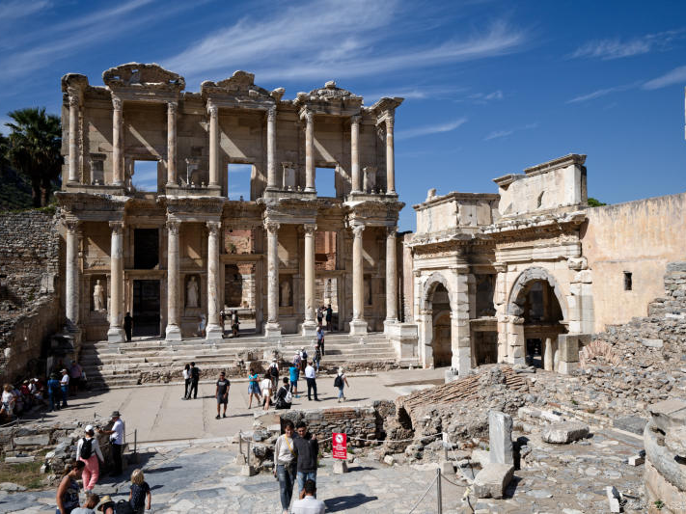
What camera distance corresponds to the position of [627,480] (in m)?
8.36

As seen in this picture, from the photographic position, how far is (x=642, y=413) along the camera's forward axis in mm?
10647

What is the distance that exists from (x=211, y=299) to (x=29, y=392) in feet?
31.4

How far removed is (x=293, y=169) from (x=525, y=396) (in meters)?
18.5

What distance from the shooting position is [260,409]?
17.3m

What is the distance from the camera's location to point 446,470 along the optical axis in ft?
34.5

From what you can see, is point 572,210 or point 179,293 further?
point 179,293

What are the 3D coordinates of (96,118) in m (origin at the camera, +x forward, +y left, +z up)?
(27.01, 11.17, 6.28)

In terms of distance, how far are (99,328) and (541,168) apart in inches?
780

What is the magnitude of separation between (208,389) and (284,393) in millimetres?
5662

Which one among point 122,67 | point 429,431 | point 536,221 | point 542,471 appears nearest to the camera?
point 542,471

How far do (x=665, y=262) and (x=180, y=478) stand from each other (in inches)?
419

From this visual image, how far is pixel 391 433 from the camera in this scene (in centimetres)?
1372

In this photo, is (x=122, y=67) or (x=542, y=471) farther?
(x=122, y=67)

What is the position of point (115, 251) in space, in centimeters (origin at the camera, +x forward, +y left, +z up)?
(2517, 960, 24)

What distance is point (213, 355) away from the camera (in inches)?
955

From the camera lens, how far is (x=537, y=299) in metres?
26.2

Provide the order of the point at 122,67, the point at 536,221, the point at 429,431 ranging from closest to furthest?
the point at 429,431 < the point at 536,221 < the point at 122,67

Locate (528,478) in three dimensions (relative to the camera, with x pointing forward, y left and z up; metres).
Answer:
(9.01, -2.82, -3.37)

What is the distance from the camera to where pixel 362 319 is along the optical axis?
1105 inches

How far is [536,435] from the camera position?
11.0 meters

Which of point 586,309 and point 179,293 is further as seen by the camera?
point 179,293

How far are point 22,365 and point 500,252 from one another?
52.6ft
